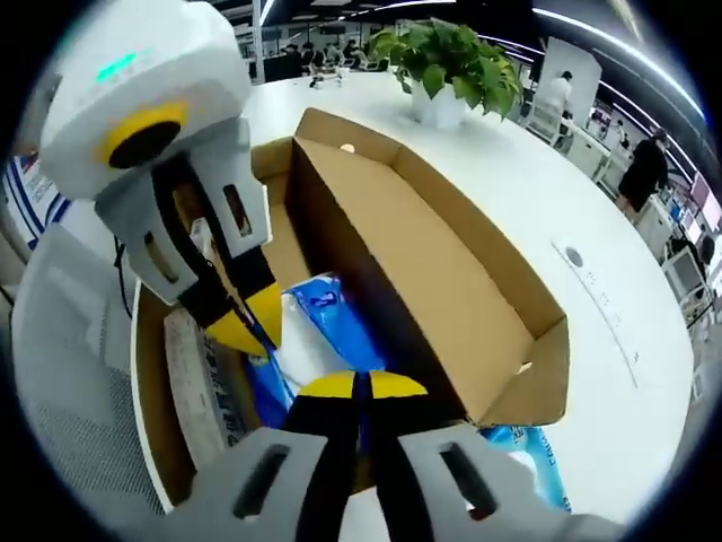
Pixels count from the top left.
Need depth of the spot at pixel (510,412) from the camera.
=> About 8 cm
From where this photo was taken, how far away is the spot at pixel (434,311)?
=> About 12 cm
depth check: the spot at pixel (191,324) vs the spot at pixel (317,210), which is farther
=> The spot at pixel (317,210)
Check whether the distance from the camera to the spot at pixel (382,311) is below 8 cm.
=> No
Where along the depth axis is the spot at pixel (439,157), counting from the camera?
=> About 39 cm
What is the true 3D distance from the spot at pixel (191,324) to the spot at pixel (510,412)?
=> About 19 cm
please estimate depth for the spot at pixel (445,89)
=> About 40 cm
